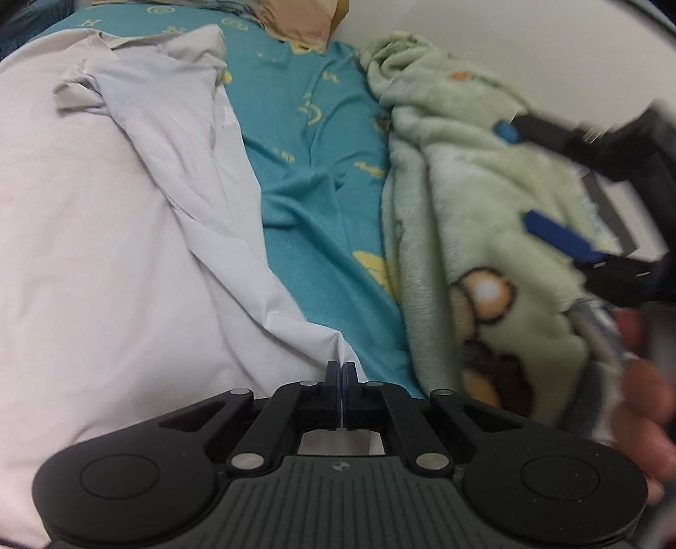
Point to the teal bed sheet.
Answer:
(320,178)

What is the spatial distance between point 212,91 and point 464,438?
400mm

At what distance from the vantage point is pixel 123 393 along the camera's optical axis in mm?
153

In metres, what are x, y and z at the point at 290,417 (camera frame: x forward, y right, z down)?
(0.082, -0.014, 0.033)

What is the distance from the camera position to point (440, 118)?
38.0 cm

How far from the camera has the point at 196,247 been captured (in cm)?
20.3

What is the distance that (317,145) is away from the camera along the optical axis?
432mm

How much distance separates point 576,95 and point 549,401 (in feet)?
2.680

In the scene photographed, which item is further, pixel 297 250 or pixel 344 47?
pixel 344 47

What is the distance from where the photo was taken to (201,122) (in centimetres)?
25.6

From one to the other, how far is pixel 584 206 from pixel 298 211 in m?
0.380

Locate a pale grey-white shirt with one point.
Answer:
(126, 220)

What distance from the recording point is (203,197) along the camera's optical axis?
0.695 feet

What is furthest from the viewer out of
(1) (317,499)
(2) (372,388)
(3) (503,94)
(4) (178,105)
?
(3) (503,94)

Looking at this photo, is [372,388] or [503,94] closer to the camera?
[372,388]

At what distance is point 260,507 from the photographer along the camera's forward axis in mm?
47

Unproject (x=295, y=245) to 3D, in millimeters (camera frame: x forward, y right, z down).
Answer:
(279, -41, -45)

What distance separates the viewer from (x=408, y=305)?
0.327 m

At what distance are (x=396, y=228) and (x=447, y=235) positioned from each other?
0.303 ft
